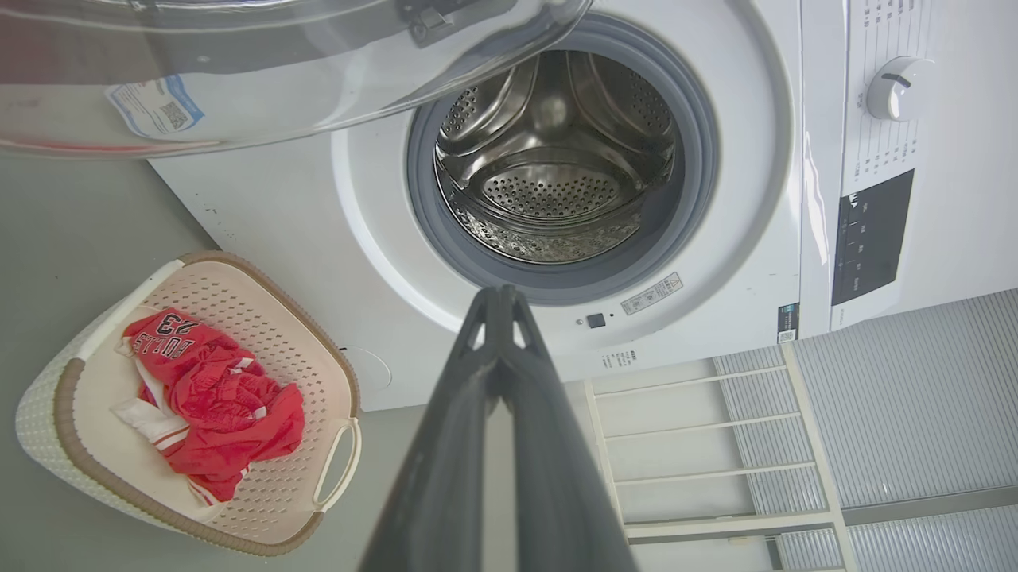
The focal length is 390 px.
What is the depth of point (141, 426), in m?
0.405
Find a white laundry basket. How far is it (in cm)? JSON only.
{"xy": [75, 438], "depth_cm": 27.0}
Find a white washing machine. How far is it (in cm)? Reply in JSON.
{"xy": [716, 283], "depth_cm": 47.7}
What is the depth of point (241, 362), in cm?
49.3
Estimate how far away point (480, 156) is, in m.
0.483
